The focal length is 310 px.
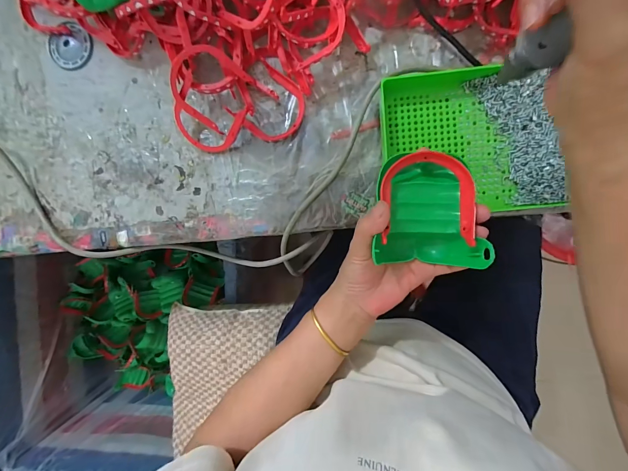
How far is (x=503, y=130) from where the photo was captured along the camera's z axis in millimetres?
334

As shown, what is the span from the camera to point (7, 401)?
2.457 feet

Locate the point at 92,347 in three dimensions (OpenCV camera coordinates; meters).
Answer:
(-0.654, 0.332, 0.908)

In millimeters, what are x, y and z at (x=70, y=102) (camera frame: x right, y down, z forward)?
(-300, -164, 378)

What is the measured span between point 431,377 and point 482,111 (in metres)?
0.291

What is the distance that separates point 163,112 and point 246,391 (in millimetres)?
338

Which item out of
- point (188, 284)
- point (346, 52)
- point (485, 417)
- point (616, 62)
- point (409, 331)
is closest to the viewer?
point (616, 62)

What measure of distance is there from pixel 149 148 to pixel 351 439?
37.8cm

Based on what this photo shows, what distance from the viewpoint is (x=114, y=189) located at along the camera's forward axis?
0.383 m

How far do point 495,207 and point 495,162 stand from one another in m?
0.049

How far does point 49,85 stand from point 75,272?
69.0cm

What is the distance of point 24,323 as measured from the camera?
77.0 centimetres

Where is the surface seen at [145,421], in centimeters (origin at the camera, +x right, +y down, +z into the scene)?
(-49.7, 54.9, 90.6)

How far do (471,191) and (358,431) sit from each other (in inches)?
8.13

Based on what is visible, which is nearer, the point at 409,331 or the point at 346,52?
the point at 346,52

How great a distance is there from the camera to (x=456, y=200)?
26.6 centimetres

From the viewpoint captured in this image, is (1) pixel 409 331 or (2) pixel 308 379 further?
(1) pixel 409 331

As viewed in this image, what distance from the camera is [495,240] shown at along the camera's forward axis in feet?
1.382

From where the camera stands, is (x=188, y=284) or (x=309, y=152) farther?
(x=188, y=284)

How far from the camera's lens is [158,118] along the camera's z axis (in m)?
0.376

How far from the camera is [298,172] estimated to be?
36.6cm

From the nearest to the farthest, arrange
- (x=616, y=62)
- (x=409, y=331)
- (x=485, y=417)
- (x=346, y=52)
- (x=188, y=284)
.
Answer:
(x=616, y=62)
(x=485, y=417)
(x=346, y=52)
(x=409, y=331)
(x=188, y=284)

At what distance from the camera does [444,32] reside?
0.337 metres
